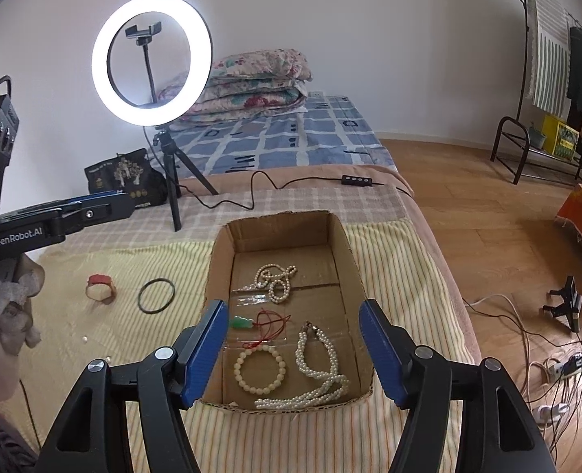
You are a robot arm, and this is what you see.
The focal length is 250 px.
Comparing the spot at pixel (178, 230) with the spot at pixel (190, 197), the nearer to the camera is the spot at pixel (178, 230).
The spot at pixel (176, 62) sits 1.12 meters from the camera.
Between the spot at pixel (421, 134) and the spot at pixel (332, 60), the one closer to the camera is the spot at pixel (332, 60).
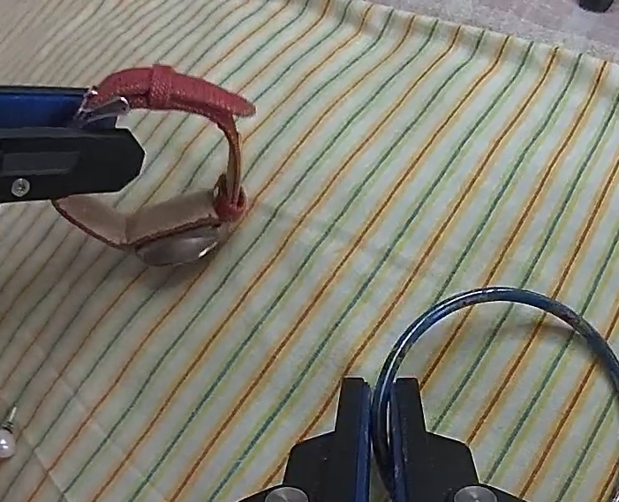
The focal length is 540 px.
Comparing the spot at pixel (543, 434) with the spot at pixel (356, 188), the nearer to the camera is the spot at pixel (543, 434).
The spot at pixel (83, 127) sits 0.14 meters from the camera.
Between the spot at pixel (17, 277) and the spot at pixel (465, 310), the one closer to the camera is the spot at pixel (465, 310).
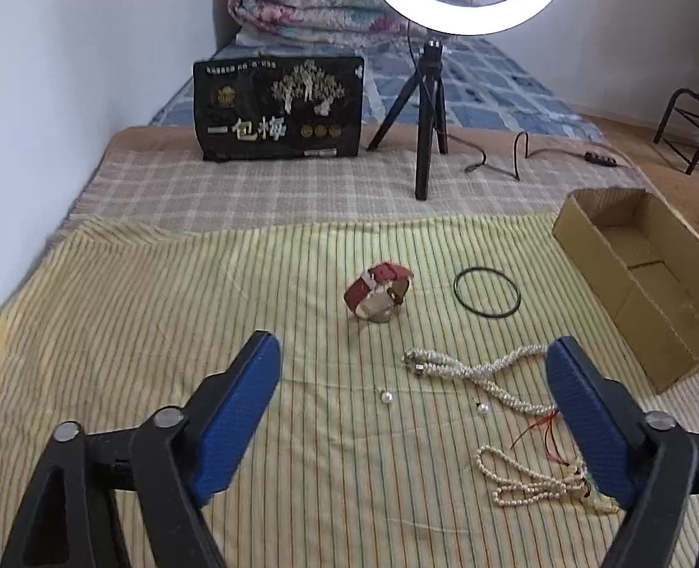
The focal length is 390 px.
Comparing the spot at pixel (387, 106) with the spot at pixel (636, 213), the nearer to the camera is the spot at pixel (636, 213).
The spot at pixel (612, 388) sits 0.07 meters from the camera.
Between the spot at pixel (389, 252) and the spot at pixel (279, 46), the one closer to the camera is the spot at pixel (389, 252).
